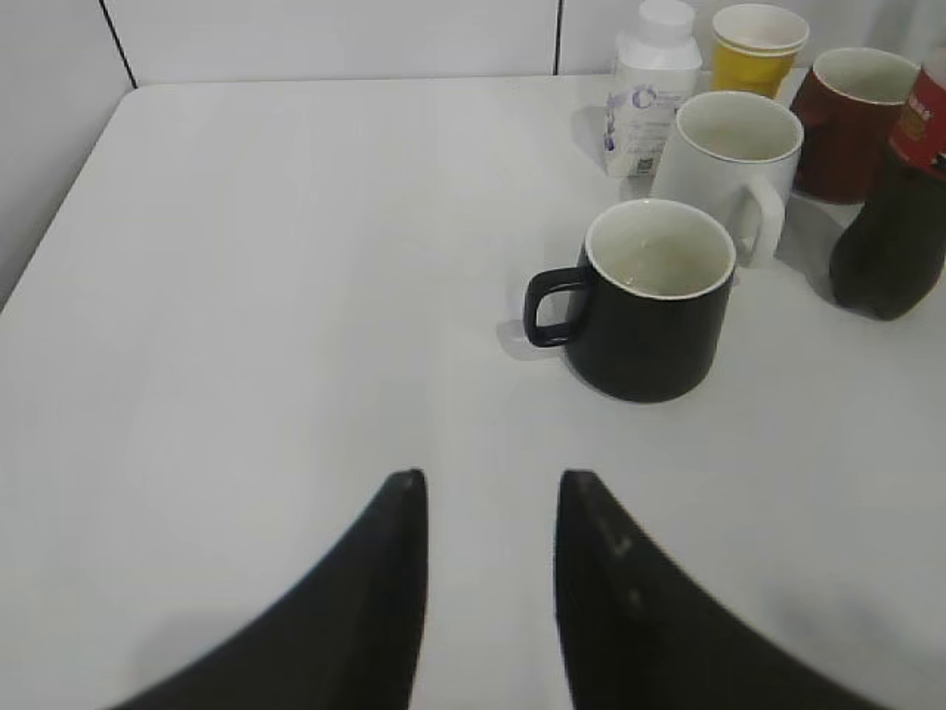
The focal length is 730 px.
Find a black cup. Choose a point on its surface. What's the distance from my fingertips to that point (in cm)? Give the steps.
Where the fingertips would meet: pixel (489, 545), depth ≈ 12.0 cm
Black cup: pixel (654, 301), depth ≈ 37.1 cm
Forward = object depth − fingertip depth = 37.1 − 12.0 = 25.1 cm
Right of the fingertips ≈ 8.9 cm
Down from the fingertips ≈ -5.0 cm
Straight-line distance = √(forward² + right² + down²) = √(25.1² + 8.9² + (-5.0)²) = 27.1 cm
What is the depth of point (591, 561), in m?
0.090
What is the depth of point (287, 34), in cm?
65.0
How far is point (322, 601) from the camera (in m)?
0.079
